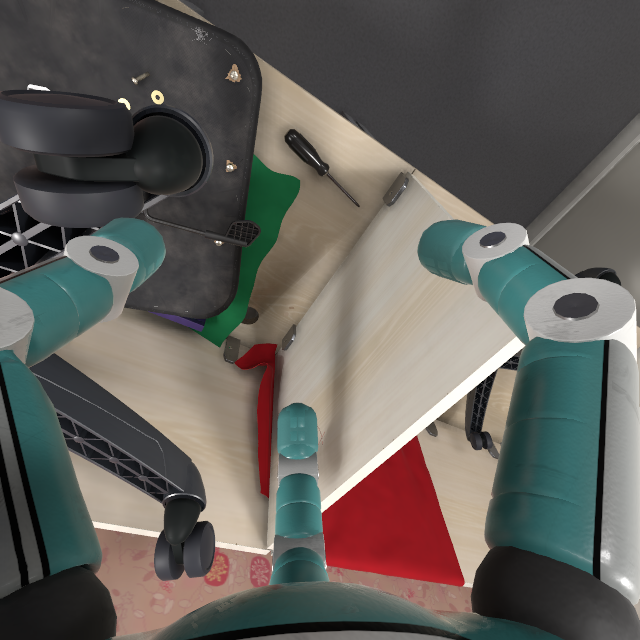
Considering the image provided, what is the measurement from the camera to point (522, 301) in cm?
7.9

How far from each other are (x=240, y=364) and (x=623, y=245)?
134.0cm

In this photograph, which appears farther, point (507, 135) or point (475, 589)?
point (507, 135)

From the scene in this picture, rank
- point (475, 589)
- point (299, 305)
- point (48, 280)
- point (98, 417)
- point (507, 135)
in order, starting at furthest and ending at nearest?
point (507, 135) > point (299, 305) > point (98, 417) > point (48, 280) > point (475, 589)

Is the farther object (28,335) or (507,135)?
(507,135)

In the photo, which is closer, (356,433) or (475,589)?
(475,589)

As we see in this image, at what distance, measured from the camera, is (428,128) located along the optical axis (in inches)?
53.54

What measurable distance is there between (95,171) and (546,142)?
1.719m

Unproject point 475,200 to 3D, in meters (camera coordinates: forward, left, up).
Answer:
(1.543, -0.661, 0.508)

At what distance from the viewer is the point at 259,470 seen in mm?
703

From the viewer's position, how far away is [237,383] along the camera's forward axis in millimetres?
850

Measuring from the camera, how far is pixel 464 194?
152.4cm

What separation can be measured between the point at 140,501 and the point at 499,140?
1.613 m

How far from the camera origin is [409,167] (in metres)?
0.713

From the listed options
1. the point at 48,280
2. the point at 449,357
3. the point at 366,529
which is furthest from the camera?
the point at 366,529

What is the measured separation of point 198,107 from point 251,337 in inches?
21.27

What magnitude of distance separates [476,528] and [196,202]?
3.333 feet

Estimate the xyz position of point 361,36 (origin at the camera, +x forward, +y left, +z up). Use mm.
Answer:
(1179, -135, 921)

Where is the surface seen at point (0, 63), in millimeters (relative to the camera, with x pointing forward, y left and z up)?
(512, 451, 362)

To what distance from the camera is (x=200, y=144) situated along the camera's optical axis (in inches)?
7.59

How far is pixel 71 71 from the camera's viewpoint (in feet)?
1.715

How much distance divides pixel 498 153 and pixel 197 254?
1.300 metres

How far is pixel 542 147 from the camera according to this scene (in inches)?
56.26
